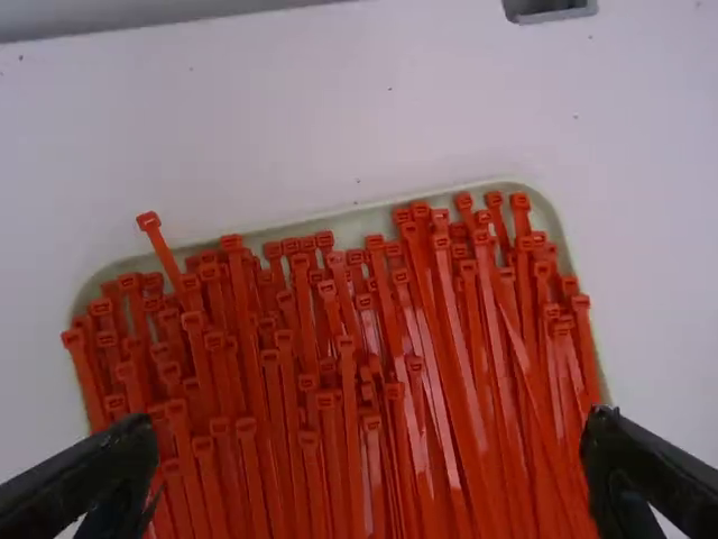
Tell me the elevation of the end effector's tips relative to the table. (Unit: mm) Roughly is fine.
132
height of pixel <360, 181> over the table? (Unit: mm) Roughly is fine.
0
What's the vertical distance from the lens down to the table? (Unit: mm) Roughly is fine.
231
